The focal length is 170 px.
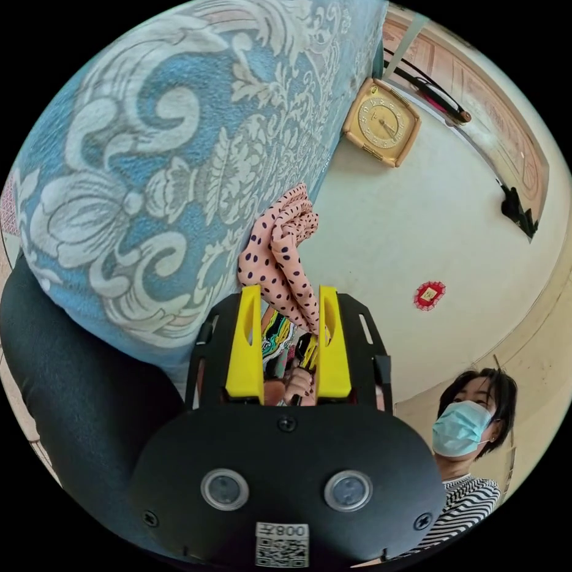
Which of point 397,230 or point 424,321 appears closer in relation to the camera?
point 397,230

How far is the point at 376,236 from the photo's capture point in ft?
3.634

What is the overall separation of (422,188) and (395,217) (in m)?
0.280

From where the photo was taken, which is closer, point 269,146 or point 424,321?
point 269,146

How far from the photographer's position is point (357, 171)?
87.6 cm

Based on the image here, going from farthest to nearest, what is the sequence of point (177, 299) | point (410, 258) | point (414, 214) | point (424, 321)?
point (424, 321) → point (410, 258) → point (414, 214) → point (177, 299)

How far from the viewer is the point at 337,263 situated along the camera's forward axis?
1.319 metres

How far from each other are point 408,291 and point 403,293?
53 millimetres

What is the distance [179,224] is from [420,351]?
2537 mm

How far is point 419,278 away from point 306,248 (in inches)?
39.04

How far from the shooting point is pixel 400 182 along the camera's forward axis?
83.2cm

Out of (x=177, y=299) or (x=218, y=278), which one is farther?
(x=218, y=278)

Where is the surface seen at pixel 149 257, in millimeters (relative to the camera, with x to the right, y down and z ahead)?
(-59, -13, 60)

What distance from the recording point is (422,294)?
1.256m

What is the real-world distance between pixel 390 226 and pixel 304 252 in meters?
0.670

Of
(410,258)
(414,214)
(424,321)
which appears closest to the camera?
(414,214)

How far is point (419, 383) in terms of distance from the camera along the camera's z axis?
7.004 ft

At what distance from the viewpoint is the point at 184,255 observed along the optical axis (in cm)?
8.3

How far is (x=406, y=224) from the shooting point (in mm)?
981

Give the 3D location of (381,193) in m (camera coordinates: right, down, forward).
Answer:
(0.607, -0.596, 0.917)

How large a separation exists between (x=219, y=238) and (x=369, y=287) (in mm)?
1471

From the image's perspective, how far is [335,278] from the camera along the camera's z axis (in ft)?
4.639

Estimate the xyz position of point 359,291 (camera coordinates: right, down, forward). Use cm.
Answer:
(64.8, 4.6, 143.1)
